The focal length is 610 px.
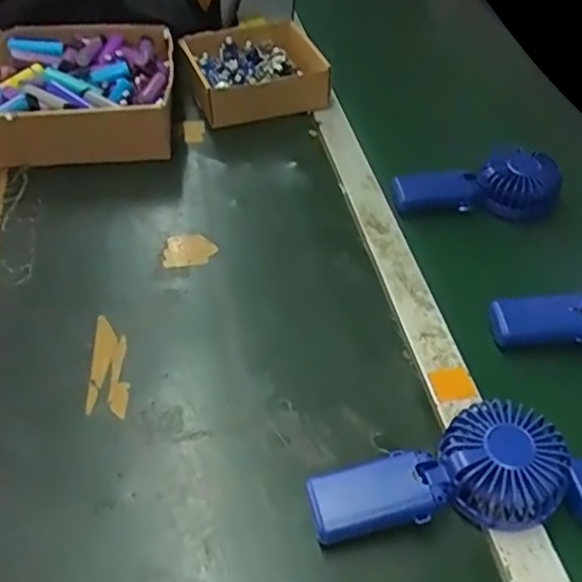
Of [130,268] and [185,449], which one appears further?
[130,268]

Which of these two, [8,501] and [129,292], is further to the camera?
[129,292]

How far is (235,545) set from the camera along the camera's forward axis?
0.419 metres

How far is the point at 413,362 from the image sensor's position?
519mm

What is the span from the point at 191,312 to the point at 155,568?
222 mm

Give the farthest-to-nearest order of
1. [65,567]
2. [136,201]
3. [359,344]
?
[136,201]
[359,344]
[65,567]

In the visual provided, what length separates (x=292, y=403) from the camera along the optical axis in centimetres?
49.1

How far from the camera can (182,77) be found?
736 mm

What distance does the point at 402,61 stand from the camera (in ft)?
3.843

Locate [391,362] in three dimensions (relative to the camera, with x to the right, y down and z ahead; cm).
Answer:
(8.5, 6.1, 52.1)

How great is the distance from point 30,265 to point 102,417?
0.597 feet

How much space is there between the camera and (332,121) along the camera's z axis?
75.2cm

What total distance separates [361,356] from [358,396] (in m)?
0.042

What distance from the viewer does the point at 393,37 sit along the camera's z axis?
1131 mm

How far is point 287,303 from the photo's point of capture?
56.8cm

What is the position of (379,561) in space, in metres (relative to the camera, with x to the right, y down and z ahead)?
(0.060, 0.182, 0.413)

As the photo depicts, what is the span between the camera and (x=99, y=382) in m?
0.497

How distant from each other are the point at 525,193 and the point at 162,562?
49.8 centimetres

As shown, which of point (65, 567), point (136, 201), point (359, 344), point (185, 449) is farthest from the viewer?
point (136, 201)

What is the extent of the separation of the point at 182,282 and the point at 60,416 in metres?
0.166

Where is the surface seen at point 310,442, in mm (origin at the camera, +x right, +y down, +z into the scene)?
(15, 116, 472)

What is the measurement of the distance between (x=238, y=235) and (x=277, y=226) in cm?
4.2

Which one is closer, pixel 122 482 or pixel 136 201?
pixel 122 482
